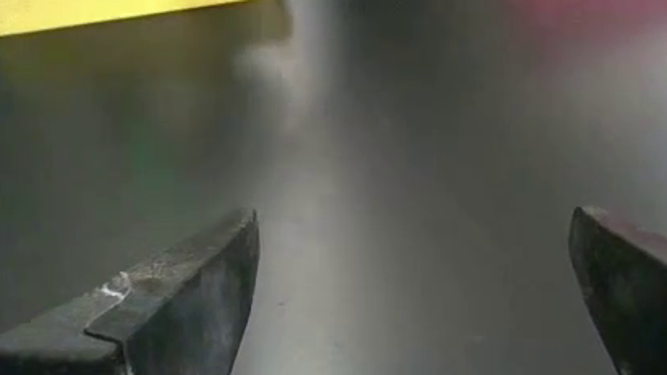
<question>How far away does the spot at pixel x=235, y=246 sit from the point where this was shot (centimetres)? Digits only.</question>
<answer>9.4</answer>
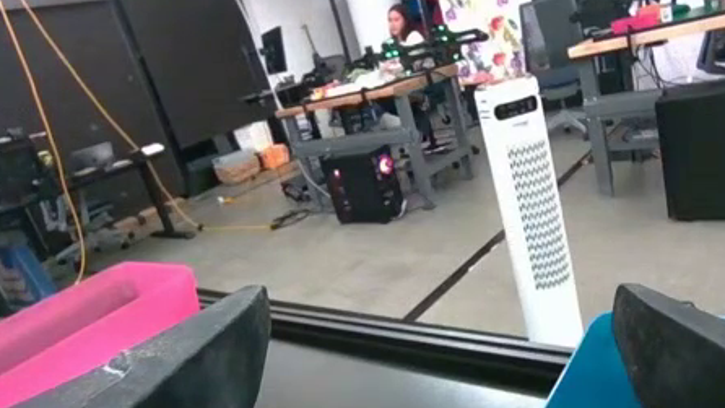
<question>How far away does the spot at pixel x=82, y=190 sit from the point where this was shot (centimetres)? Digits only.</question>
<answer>420.9</answer>
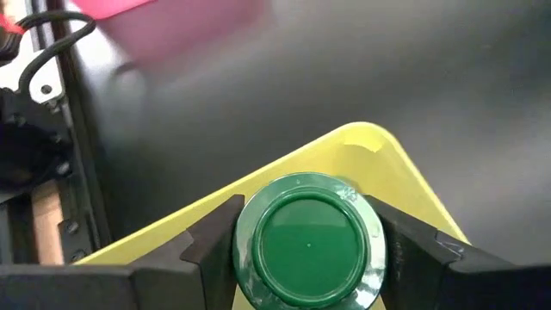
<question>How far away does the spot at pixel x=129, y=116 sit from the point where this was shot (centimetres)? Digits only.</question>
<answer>22.8</answer>
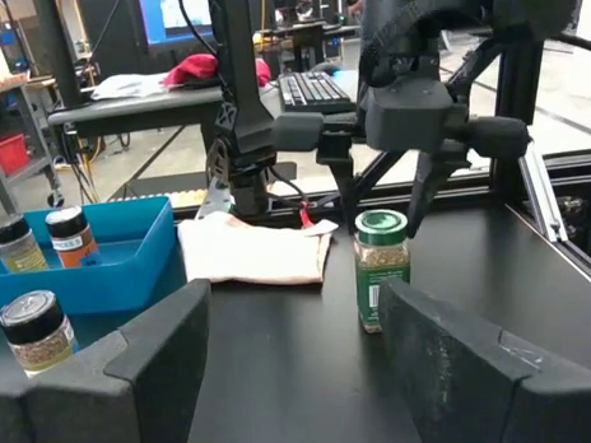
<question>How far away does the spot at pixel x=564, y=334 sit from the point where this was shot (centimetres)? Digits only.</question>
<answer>37.4</answer>
